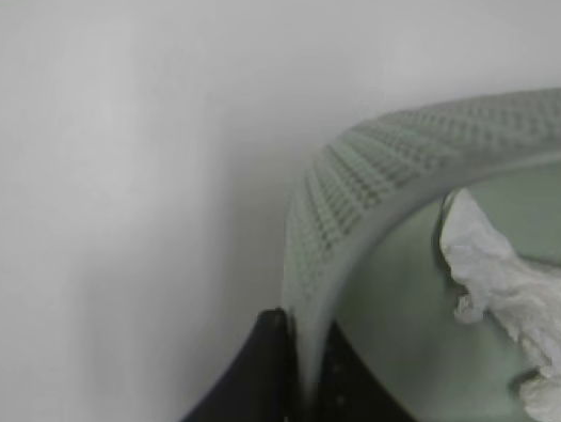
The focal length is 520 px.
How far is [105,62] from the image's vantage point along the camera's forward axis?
18.0 centimetres

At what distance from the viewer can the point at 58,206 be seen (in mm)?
186

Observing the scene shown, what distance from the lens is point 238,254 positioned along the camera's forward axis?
19.2cm

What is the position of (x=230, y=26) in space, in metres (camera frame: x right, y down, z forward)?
(-0.017, -0.064, 0.182)

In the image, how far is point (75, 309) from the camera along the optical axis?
19.0 centimetres

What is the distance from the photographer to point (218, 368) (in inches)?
7.76

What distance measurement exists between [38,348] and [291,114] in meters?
0.124

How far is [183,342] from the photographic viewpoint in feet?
0.639

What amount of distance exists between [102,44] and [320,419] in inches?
5.81

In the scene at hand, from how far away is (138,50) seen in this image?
0.181 metres

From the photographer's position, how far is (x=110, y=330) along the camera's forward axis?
0.631ft

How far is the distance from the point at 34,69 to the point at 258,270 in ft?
0.338

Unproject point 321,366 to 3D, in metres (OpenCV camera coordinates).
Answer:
(0.007, 0.027, 0.091)

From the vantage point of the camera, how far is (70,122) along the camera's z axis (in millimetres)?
182

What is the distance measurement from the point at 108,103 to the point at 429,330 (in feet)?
0.475

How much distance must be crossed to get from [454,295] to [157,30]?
145mm

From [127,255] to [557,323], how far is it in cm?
16.3

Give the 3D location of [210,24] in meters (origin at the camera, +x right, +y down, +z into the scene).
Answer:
(-0.024, -0.064, 0.181)
